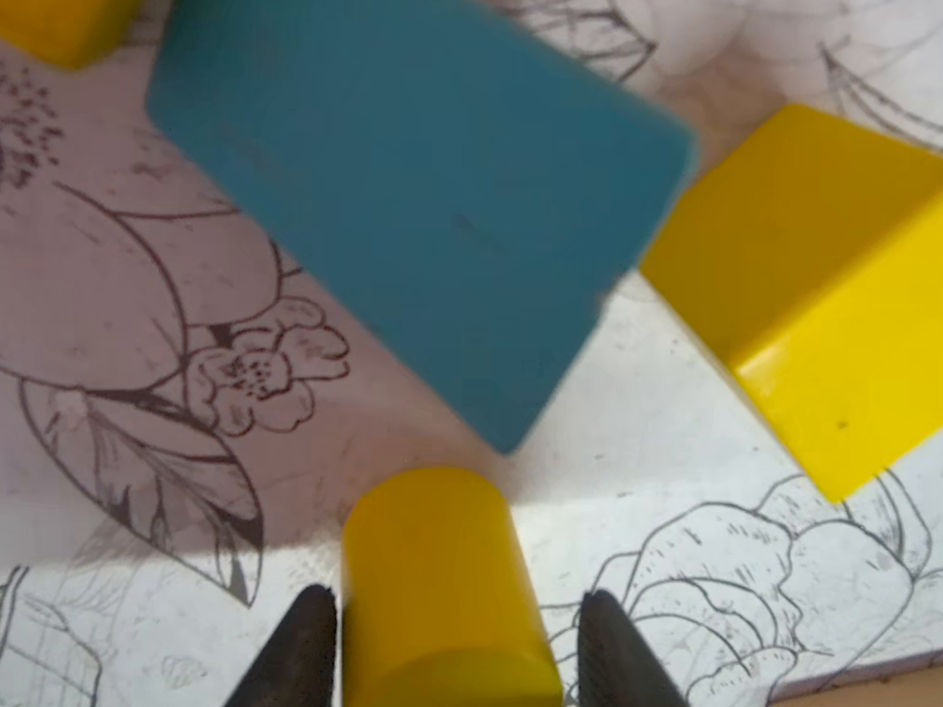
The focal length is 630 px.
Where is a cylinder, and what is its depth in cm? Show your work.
Position in the image: (441, 642)
Edge pixels: (343, 632), (545, 630)
Apparent span = sqrt((545 - 343)^2 + (632 - 630)^2) = 202 px
True span ≈ 2.7 cm
Depth = focal length * true span / apparent span = 630 * 2.7 / 202 = 8.4 cm
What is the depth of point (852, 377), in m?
0.069
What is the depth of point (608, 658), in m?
0.078
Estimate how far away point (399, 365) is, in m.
0.096
